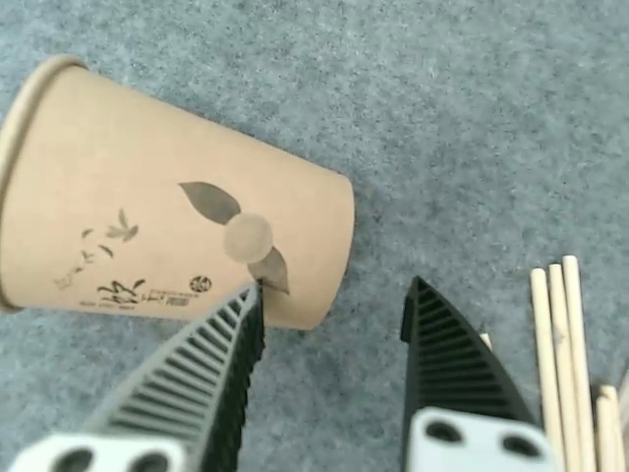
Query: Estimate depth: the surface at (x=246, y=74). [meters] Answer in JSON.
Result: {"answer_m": 0.201}
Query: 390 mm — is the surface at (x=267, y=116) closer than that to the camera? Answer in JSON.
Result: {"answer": true}
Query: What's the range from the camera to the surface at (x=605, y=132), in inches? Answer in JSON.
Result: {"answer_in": 8.8}
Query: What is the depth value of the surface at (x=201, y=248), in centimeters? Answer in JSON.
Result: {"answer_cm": 12.8}
